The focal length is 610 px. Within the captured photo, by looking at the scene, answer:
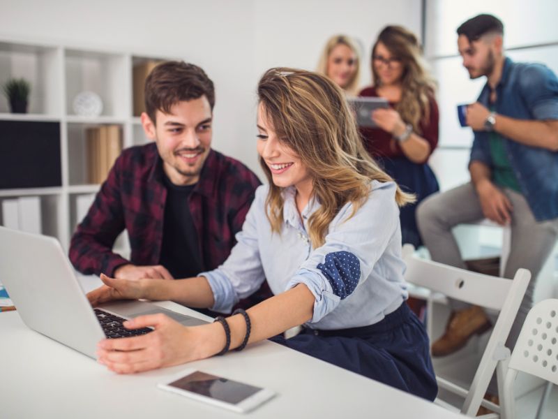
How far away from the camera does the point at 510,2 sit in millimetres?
3854

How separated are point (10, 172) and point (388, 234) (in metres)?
2.30

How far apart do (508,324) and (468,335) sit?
1447mm

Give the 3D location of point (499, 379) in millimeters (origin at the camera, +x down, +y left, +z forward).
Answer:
(386, -501, 1375)

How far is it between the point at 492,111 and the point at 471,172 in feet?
0.95

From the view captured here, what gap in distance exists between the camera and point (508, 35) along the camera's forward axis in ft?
12.8

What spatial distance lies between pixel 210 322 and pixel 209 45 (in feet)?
11.2

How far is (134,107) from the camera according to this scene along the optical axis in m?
3.56

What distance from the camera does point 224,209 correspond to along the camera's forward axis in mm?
1967

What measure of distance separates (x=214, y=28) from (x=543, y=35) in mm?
2174

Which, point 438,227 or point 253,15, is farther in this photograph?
point 253,15

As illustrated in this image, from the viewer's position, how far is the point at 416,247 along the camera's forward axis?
10.3 feet

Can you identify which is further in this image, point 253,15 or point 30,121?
point 253,15

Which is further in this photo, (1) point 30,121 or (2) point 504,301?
(1) point 30,121

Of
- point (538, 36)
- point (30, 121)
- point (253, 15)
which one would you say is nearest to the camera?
point (30, 121)

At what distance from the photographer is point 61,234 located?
3.17m

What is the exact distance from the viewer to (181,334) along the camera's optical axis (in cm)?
103

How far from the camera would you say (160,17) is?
400 centimetres

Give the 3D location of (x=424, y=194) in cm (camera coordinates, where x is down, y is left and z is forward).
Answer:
(-8, -77, 321)

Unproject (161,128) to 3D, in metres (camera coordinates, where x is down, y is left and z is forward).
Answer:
(-0.26, 0.38, 1.96)

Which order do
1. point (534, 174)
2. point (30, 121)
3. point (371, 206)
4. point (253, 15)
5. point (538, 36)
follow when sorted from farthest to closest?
point (253, 15) → point (538, 36) → point (30, 121) → point (534, 174) → point (371, 206)

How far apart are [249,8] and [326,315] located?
358cm

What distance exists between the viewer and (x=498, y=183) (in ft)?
8.95
